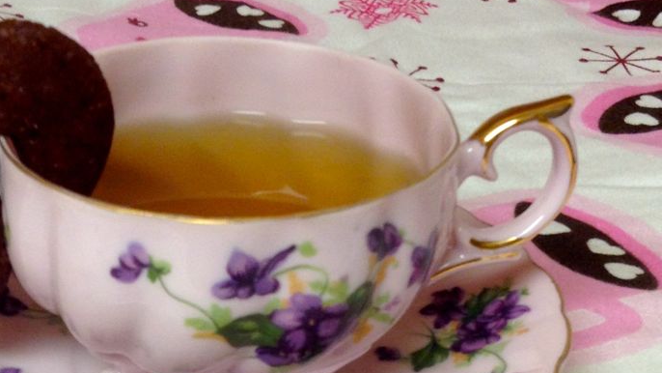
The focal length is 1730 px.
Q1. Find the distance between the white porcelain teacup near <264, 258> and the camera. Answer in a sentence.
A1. The white porcelain teacup near <264, 258> sits 324 mm from the camera.

